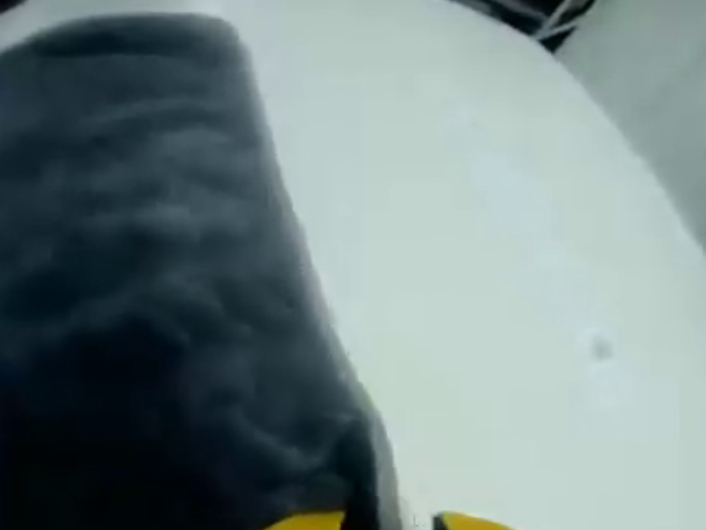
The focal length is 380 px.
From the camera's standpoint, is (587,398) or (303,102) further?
(303,102)

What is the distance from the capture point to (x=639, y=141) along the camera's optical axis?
178.7 centimetres

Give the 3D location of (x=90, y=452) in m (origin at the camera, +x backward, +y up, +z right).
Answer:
(-0.085, -0.052, -0.083)

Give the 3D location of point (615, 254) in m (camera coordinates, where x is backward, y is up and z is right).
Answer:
(-0.275, 0.021, 0.227)

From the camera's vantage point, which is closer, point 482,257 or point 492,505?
point 492,505

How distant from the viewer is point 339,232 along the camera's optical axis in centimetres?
17.2

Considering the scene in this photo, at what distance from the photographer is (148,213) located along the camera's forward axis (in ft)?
0.448

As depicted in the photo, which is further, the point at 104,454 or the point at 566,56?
the point at 566,56

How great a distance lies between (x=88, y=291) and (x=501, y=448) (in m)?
0.176

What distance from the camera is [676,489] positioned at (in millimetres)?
162

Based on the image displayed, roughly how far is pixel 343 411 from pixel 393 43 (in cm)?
35.5

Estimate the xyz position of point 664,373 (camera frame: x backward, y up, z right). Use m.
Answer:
(-0.220, -0.074, 0.250)

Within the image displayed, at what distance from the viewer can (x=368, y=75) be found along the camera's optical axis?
274mm

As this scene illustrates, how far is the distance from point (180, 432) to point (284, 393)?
3.8 centimetres

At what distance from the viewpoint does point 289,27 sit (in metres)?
0.291

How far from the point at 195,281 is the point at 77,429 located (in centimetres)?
6.7

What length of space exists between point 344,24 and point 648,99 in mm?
2367

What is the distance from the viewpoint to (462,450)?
0.132 m

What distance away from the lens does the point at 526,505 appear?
0.126 meters

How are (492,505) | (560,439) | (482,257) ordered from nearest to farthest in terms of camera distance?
(492,505), (560,439), (482,257)

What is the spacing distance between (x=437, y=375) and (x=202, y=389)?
9.2cm

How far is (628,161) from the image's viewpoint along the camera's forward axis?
487mm

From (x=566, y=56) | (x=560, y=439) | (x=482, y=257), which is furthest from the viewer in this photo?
(x=566, y=56)
